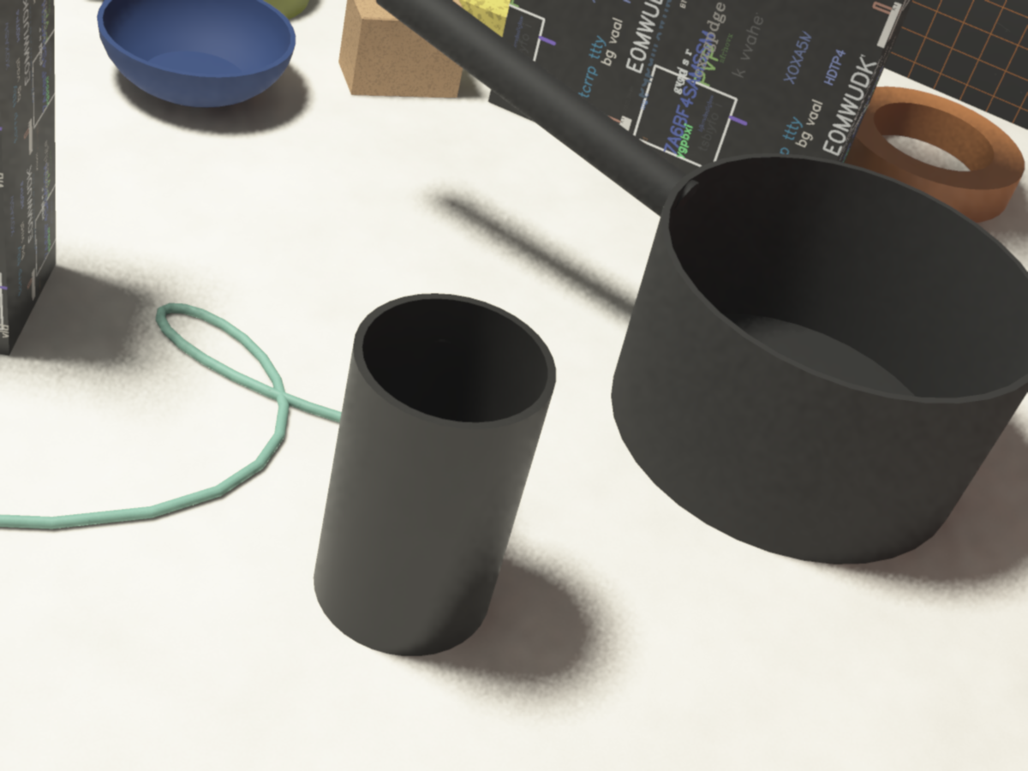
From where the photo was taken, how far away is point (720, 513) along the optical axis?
1.921 feet

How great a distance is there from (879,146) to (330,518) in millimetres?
475

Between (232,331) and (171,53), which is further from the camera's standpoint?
(171,53)

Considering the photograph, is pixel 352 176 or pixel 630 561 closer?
pixel 630 561

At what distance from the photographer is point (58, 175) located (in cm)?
68.3

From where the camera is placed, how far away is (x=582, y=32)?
0.770 meters

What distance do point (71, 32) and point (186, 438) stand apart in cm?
32.8

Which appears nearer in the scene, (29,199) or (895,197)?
(29,199)

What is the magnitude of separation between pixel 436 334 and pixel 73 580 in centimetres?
15.8

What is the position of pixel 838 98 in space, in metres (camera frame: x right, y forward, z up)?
(0.168, 0.727, 0.149)

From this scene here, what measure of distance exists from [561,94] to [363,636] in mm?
261

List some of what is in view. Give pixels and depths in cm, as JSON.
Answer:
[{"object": "mug", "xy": [427, 473], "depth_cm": 44.9}]

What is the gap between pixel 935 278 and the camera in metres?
0.660

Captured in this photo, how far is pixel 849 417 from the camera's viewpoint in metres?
0.534

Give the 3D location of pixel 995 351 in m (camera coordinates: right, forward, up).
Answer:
(0.215, 0.630, 0.015)

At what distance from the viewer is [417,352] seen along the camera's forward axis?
0.497 m

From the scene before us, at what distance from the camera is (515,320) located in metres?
0.482

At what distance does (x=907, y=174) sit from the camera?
81.3cm
